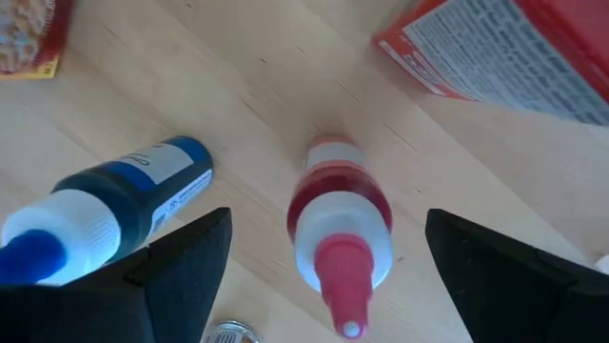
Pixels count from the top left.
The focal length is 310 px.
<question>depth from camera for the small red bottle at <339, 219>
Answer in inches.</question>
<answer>About 3.2 in</answer>
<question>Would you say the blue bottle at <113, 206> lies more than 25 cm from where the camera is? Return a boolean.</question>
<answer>False</answer>
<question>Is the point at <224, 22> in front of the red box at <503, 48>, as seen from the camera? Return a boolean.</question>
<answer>False</answer>
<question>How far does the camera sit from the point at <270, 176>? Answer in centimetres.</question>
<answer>About 17.9 cm</answer>
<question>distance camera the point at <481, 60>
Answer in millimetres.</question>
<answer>About 71 mm</answer>
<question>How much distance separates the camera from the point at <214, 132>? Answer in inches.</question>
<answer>About 6.8 in</answer>
